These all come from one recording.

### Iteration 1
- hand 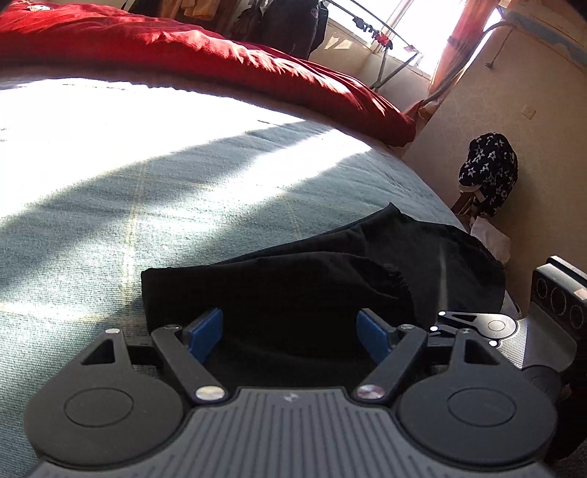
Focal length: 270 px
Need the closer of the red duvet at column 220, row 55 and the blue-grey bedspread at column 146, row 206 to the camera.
blue-grey bedspread

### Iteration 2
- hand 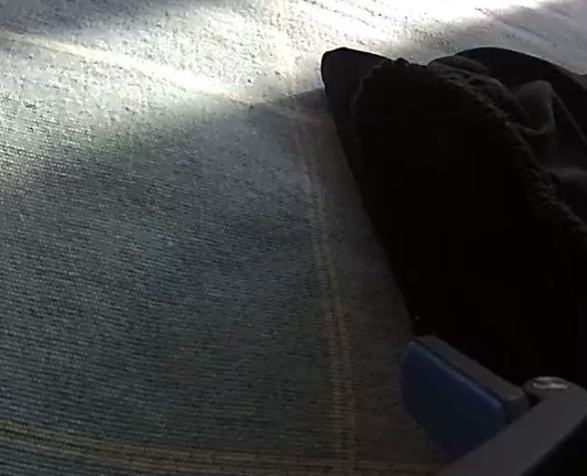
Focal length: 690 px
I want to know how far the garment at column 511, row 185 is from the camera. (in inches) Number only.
7.8

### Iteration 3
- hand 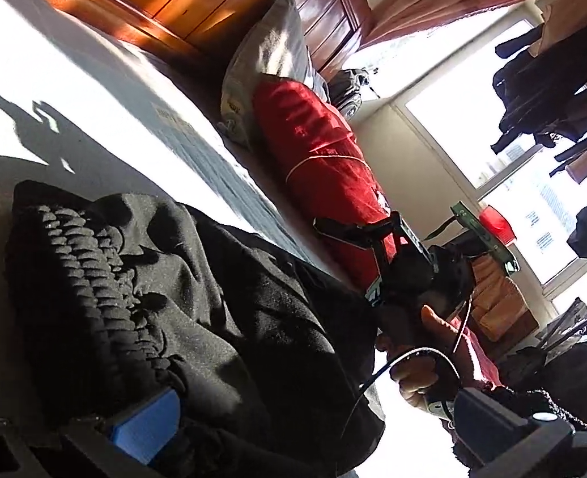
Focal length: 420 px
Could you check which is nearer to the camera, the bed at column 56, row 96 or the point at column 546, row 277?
bed at column 56, row 96
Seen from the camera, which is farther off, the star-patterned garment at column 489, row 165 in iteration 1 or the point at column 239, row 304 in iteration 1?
star-patterned garment at column 489, row 165 in iteration 1
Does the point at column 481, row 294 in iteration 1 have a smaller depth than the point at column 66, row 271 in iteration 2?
no
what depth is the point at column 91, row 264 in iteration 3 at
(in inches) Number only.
5.9
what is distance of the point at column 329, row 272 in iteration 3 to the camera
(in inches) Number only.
29.5
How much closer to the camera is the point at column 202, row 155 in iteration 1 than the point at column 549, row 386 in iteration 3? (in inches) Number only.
53.5
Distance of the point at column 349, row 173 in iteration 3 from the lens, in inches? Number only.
36.7
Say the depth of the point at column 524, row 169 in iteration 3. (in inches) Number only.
93.0
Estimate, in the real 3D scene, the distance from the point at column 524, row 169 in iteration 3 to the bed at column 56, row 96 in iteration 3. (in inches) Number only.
103.7
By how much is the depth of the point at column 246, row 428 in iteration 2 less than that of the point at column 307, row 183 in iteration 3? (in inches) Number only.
27.9
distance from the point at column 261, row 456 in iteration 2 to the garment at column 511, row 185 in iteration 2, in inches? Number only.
4.2
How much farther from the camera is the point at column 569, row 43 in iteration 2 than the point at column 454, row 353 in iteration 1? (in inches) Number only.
16.5
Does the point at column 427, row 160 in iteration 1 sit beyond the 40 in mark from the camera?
yes
